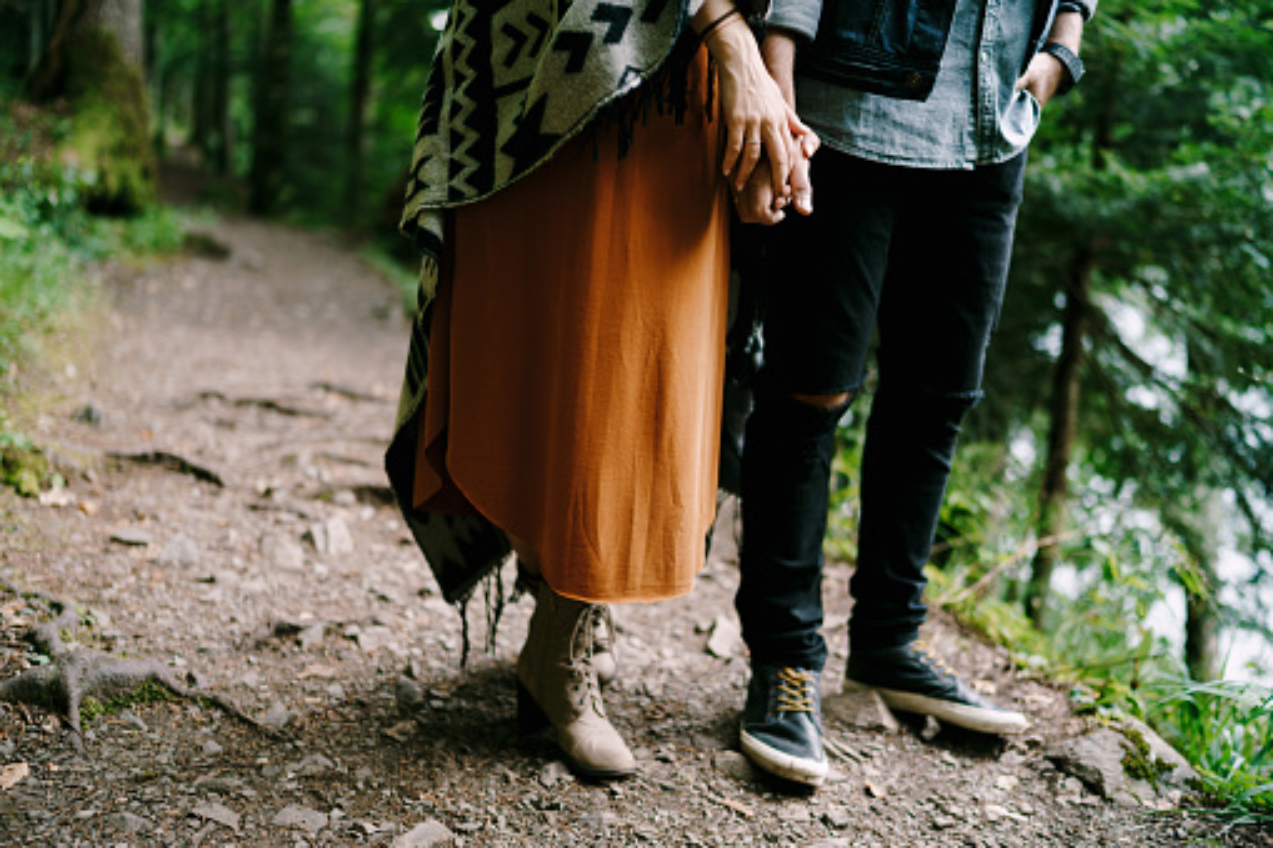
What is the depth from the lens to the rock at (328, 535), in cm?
262.5
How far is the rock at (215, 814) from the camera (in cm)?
135.9
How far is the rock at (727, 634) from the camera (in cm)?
230.9
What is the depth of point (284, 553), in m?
2.490
